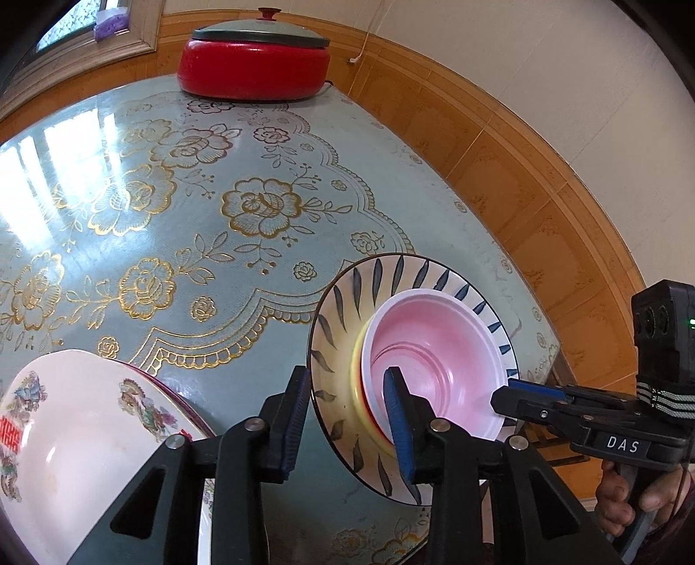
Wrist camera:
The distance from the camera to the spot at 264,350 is 7in.
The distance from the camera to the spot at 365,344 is 6in.
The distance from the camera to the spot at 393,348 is 7in.
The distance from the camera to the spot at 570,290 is 30in.
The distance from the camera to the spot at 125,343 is 6in.
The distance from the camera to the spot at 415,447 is 3in.
